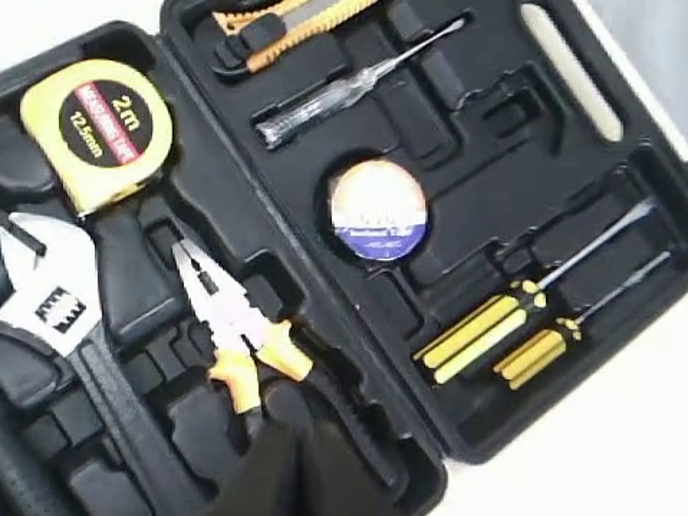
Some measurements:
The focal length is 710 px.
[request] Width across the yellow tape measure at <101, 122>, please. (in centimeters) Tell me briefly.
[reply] That'd be about 5.7 cm.
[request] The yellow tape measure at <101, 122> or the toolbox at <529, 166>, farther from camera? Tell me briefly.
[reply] The toolbox is more distant.
